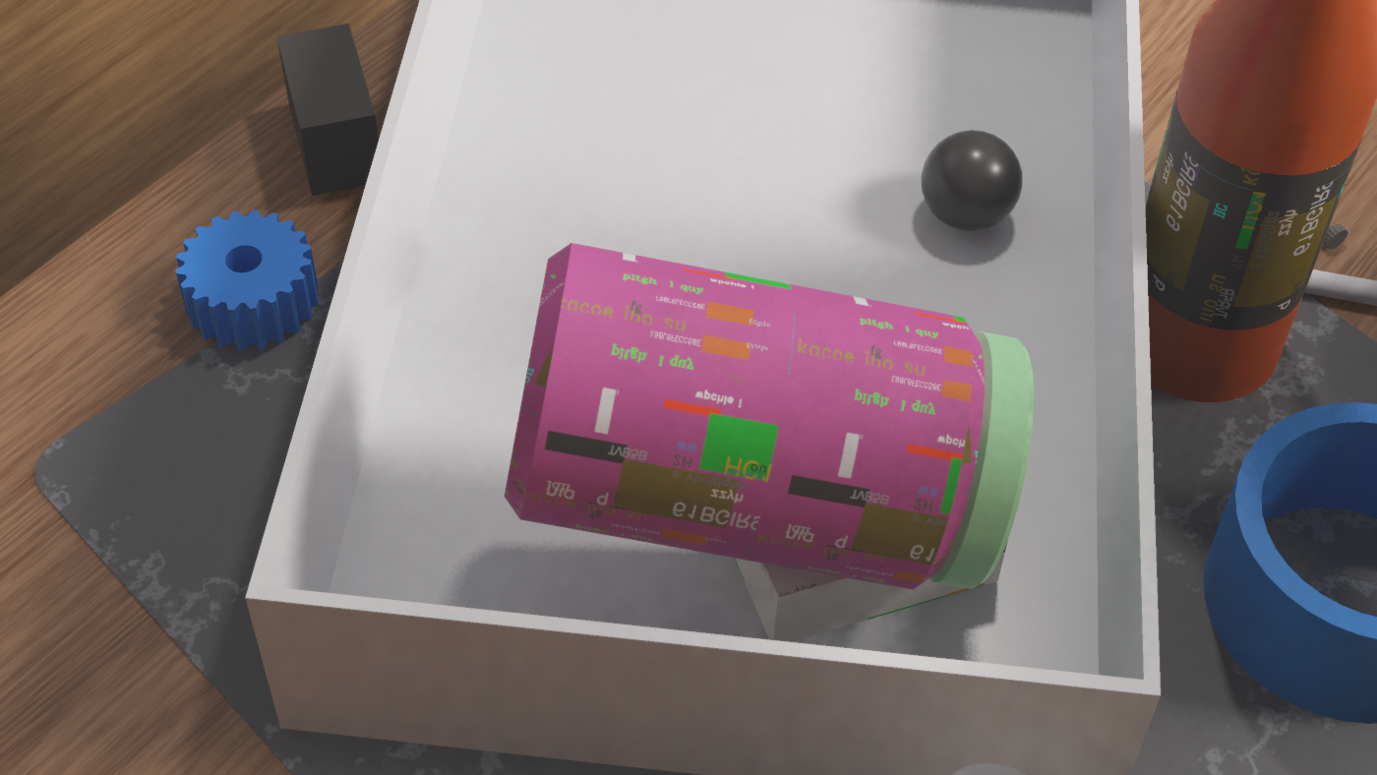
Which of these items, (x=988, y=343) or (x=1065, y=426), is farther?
(x=1065, y=426)

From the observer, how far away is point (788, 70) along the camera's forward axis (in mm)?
845

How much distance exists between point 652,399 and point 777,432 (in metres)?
0.04

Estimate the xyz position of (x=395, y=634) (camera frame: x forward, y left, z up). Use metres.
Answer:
(0.606, 0.085, -0.071)

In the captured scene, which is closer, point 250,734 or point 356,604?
point 356,604

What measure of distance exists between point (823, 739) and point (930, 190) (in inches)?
9.34

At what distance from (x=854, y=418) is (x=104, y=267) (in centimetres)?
32.6

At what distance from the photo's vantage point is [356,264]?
2.230ft

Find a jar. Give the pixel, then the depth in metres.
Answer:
[769, 422], 0.591 metres

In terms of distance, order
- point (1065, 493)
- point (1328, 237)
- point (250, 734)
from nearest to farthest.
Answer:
point (250, 734), point (1065, 493), point (1328, 237)

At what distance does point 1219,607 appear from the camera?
680 millimetres

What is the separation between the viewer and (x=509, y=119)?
2.706ft

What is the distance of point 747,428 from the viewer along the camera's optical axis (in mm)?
591

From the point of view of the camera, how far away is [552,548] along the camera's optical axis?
2.292ft

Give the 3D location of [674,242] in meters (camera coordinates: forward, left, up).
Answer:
(0.786, 0.005, 0.054)

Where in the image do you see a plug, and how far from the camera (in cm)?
[1343, 287], 77.1 cm

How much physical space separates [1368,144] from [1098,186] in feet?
0.40

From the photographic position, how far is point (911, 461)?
1.952 ft

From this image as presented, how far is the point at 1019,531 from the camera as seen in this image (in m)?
0.71
